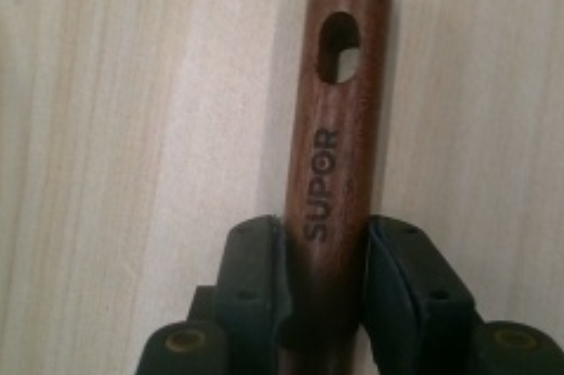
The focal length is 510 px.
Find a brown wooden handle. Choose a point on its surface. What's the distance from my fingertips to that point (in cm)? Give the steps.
Where the fingertips would meet: at (317, 260), depth ≈ 11.4 cm
Brown wooden handle: at (338, 121), depth ≈ 10.5 cm
Forward = object depth - fingertip depth = 10.5 - 11.4 = -0.9 cm
Right of the fingertips ≈ 0.4 cm
Down from the fingertips ≈ -2.9 cm
Straight-line distance = √(forward² + right² + down²) = √((-0.9)² + 0.4² + (-2.9)²) = 3.1 cm
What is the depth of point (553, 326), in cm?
11.3
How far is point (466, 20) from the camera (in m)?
0.12
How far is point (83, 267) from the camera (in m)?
0.12
